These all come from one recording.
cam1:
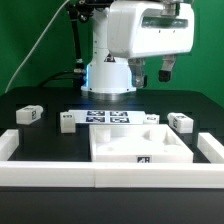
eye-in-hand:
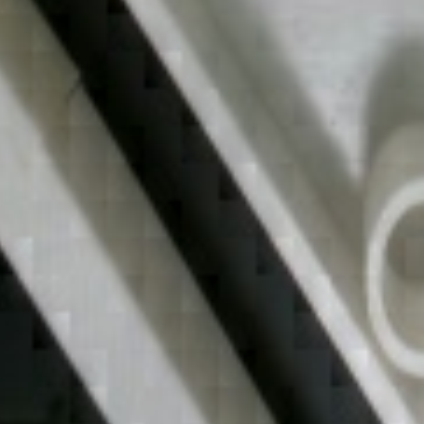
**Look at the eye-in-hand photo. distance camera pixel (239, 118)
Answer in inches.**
Around 7.7 inches.

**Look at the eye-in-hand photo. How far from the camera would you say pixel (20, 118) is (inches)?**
Around 7.9 inches.

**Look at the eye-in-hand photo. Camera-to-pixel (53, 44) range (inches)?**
Around 8.7 inches.

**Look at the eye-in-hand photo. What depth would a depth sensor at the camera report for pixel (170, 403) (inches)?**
Around 8.3 inches.

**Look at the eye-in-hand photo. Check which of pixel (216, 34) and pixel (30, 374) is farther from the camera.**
Pixel (30, 374).

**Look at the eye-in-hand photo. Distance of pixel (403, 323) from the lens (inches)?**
Around 8.0 inches.

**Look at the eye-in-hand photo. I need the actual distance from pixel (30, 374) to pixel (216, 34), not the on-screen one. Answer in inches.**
Around 3.5 inches.

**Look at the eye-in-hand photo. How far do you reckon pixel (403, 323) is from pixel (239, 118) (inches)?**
Around 2.2 inches.

